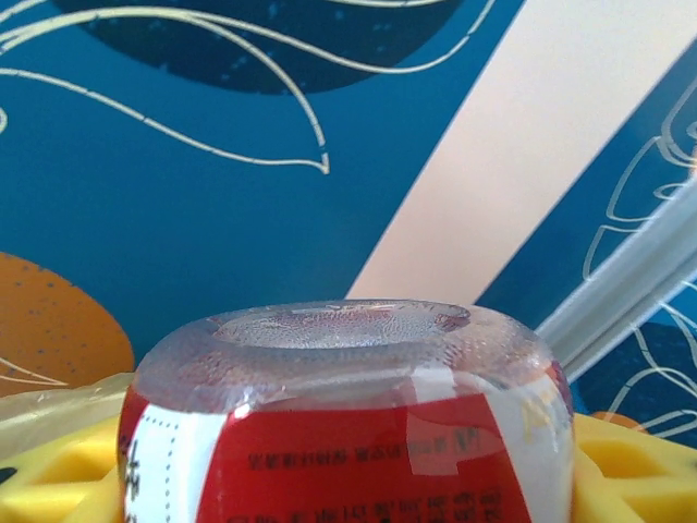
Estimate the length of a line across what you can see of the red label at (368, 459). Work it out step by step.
Real span ≈ 3.3 cm
Endpoints: (212, 459), (509, 459)
Span in the image = 509 - 212 = 297 px
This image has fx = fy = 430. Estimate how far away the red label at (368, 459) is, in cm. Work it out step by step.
Distance = focal length * real span / span in the image = 430 * 3.3 / 297 = 4.8 cm
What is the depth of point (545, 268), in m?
0.313
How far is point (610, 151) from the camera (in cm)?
24.9
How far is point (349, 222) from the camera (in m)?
0.219
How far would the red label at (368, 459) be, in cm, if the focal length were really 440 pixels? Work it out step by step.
Distance = focal length * real span / span in the image = 440 * 3.3 / 297 = 4.9 cm
